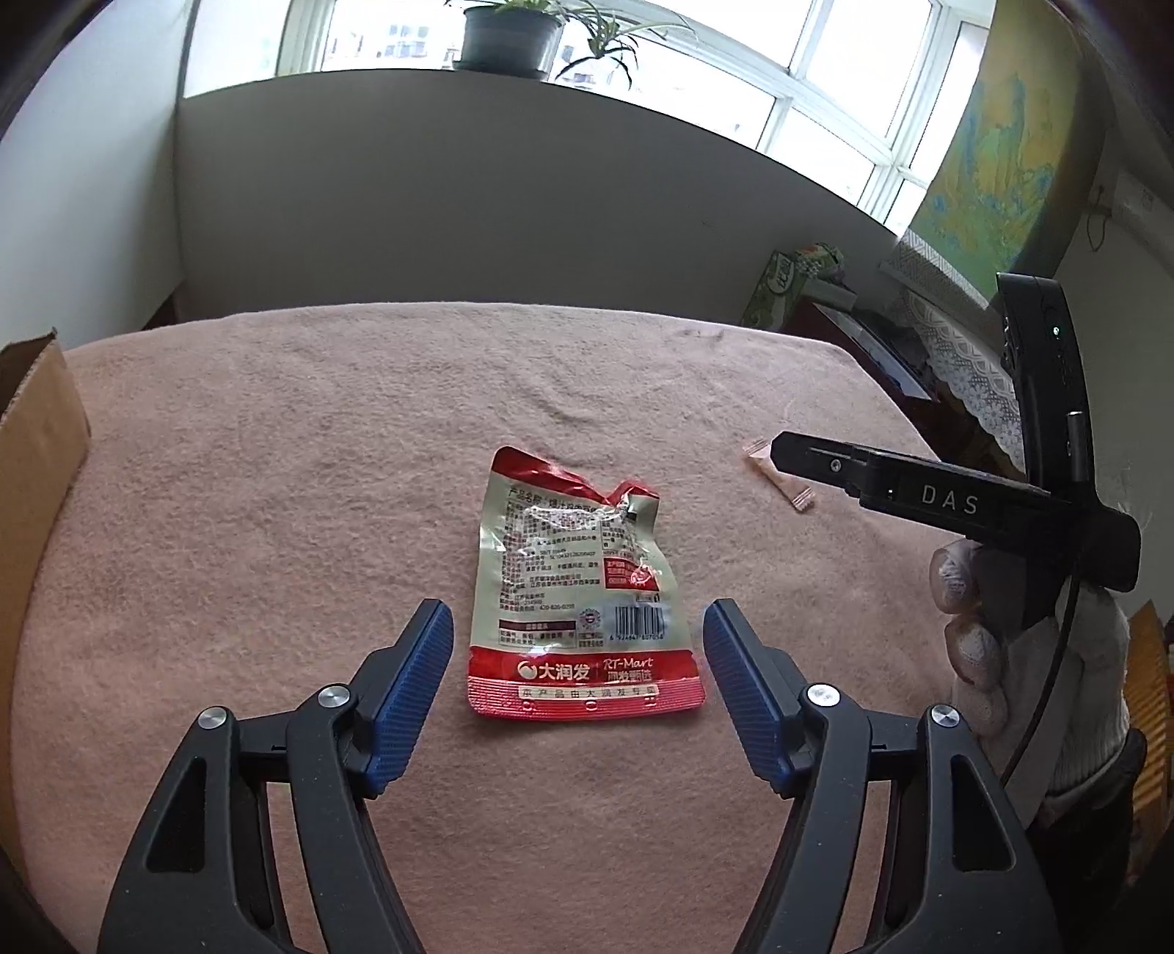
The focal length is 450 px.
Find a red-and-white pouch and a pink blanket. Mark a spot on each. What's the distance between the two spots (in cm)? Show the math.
Red-and-white pouch: at (580, 630), depth ~ 14.2 cm
Pink blanket: at (283, 478), depth ~ 15.6 cm
Difference across the image ~ 13.1 cm
Depth difference = 15.6 - 14.2 = 1.4 cm
Total distance = sqrt(difference across the image**2 + depth difference**2) = sqrt(13.1**2 + 1.4**2) = 13.2 cm
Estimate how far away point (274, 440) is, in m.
0.167
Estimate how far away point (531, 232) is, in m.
0.653
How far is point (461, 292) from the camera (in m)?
0.696
